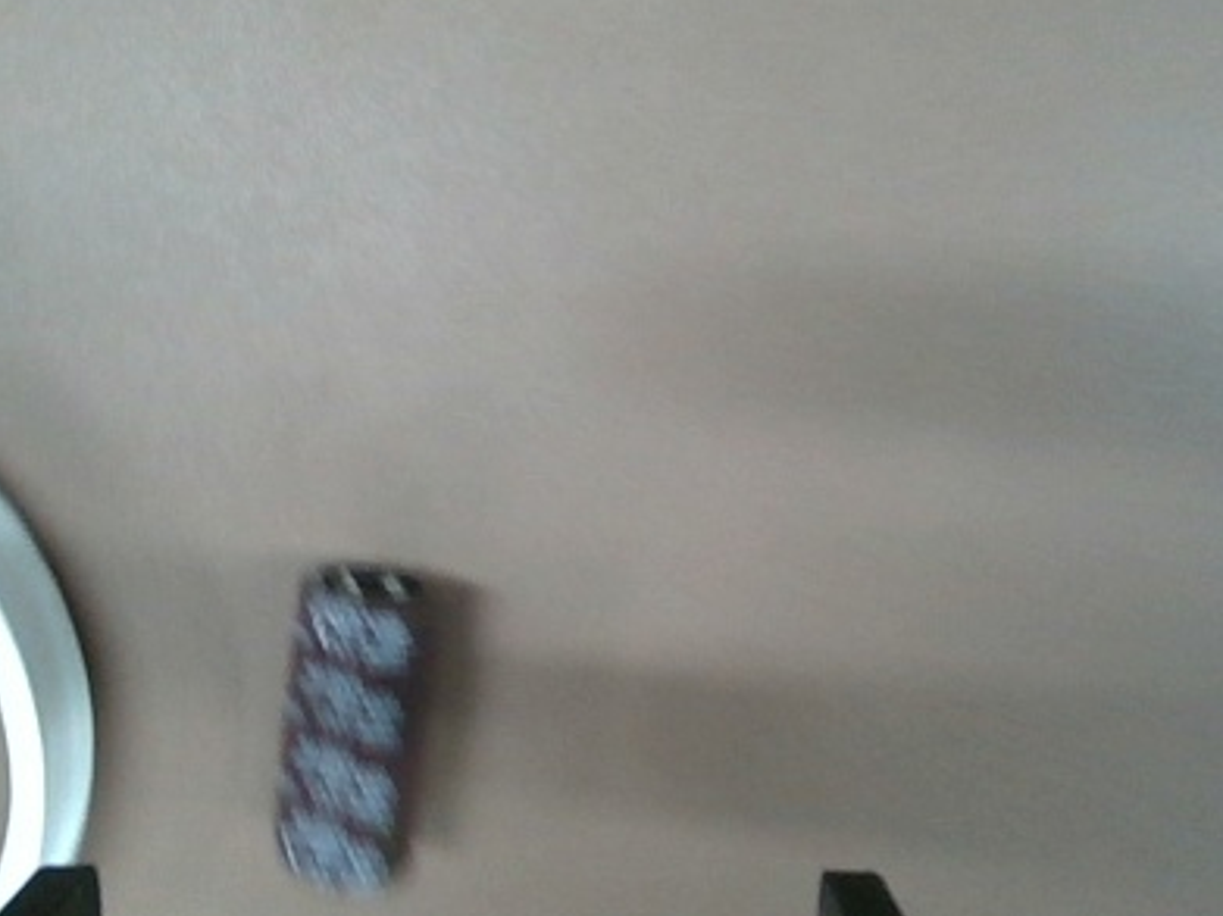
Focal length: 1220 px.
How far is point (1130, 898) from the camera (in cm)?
25.1
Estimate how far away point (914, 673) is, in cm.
24.9
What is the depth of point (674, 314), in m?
0.243
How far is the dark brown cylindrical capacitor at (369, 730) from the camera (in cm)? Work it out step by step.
True size ≈ 2.6 cm
Edges: (287, 723), (415, 734)
Size in pixels = √((415 - 287)² + (734 - 723)²) = 128 px
Depth = focal length × true size / size in pixels = 1220 × 2.6 / 128 = 24.8 cm
